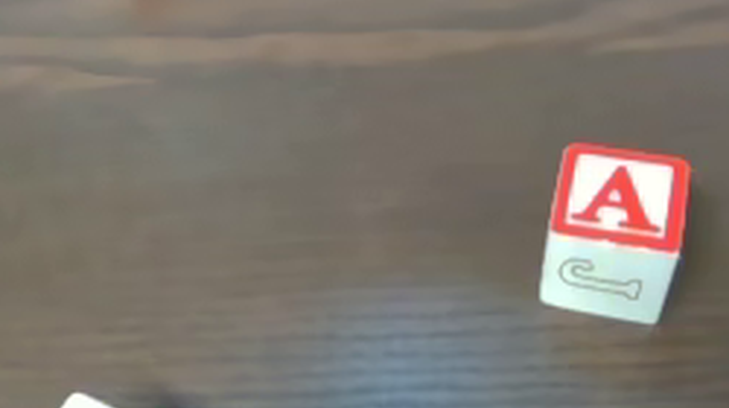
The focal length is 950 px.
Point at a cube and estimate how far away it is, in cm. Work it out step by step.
Location: (622, 190)
Opposite edges: (602, 313), (629, 152)
Size in the image = sqrt((629 - 602)**2 + (313 - 152)**2) = 163 px
True size ~ 4.0 cm
Distance from the camera = focal length * true size / size in the image = 950 * 4.0 / 163 = 23.3 cm
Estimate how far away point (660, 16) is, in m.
0.300
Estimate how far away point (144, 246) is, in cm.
27.5
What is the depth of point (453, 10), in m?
0.316
